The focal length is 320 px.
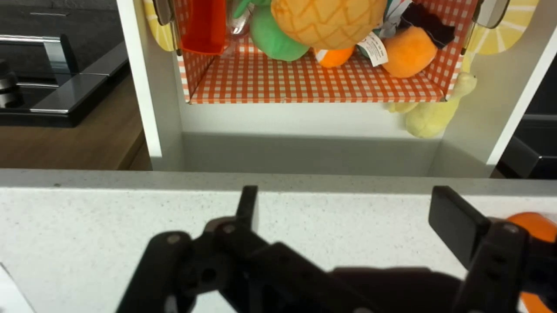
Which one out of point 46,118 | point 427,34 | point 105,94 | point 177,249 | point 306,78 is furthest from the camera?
point 105,94

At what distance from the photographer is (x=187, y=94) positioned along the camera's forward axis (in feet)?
0.99

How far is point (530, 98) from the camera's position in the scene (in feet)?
1.09

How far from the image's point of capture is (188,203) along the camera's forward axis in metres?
0.29

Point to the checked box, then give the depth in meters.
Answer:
(305, 86), 0.322 meters

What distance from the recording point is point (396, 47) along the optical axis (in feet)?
1.01

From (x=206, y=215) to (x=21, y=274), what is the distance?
8.70 inches

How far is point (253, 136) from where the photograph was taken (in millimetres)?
444

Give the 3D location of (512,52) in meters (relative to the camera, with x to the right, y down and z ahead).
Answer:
(0.242, -0.108, 0.332)

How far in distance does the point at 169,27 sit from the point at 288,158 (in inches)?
9.77

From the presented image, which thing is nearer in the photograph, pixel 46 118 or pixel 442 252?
pixel 442 252

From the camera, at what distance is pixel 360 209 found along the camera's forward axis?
0.31 metres

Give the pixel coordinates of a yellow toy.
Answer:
(428,115)

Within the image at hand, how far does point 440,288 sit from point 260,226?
23.9 centimetres

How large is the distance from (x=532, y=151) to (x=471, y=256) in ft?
1.10

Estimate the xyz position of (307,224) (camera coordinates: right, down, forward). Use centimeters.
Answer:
(2.8, 6.7, 31.8)

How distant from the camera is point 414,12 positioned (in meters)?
0.30

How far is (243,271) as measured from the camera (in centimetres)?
9.9
